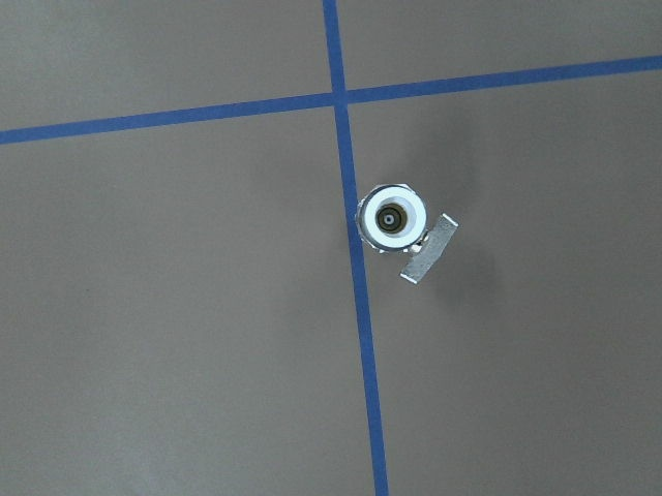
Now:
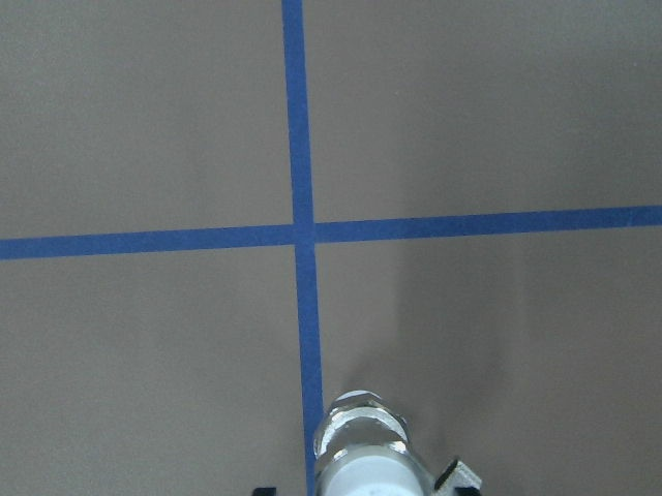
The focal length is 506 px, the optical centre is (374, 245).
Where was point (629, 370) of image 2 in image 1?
[599, 188]
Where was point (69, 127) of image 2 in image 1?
[217, 33]
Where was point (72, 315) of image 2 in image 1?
[223, 158]
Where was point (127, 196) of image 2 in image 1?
[257, 78]
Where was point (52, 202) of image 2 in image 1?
[207, 82]
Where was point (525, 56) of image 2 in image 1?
out of view
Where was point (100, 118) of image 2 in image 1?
[237, 26]
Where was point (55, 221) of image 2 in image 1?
[210, 96]
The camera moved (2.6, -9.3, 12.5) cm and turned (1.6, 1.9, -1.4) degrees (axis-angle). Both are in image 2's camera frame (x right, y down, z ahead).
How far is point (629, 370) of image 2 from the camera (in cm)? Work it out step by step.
Same point in image 1: (599, 188)
Lens distortion: small
Without the rotation = (599, 188) rotated by (-1.6, -1.9, 1.4) degrees = (580, 208)
Shift in y = 208 − 370 = -162 px
Pixels from centre = 208 − 245 = -37 px
Depth = (focal length × move down − pixels from centre × move ahead) ÷ shift = (506 × (-9.3) − (-37) × 12.5) ÷ (-162) = (-4705.8 − (-462.5)) ÷ (-162) = -4243.3 ÷ (-162) = 26.2 cm
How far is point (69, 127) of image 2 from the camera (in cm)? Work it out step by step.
Same point in image 1: (217, 33)
Lens distortion: small
Without the rotation = (217, 33) rotated by (-1.6, -1.9, 1.4) degrees = (205, 43)
Shift in x = 205 − 69 = 136 px
Pixels from centre = 205 − 374 = -169 px
Depth = (focal length × move right − pixels from centre × move ahead) ÷ shift = (506 × 2.6 − (-169) × 12.5) ÷ 136 = (1315.6 − (-2112.5)) ÷ 136 = 3428.1 ÷ 136 = 25.2 cm
